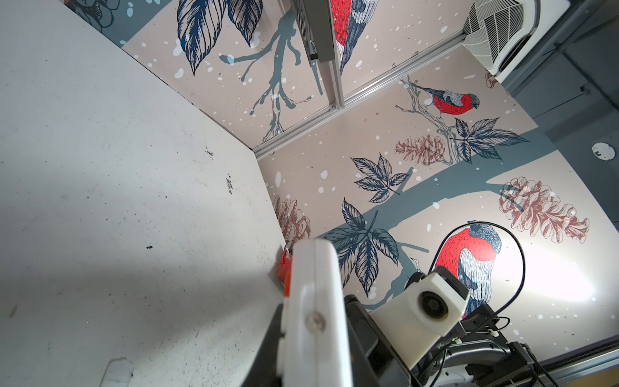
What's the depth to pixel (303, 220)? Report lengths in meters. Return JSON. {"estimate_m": 0.876}
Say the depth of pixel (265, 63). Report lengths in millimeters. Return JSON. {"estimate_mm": 634}
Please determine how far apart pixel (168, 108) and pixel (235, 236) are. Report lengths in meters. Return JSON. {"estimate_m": 0.304}
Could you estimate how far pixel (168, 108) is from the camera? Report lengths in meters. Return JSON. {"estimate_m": 0.479}
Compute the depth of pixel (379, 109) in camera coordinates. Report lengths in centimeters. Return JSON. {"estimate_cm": 87.8}
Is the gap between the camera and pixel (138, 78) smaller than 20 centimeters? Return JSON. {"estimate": false}
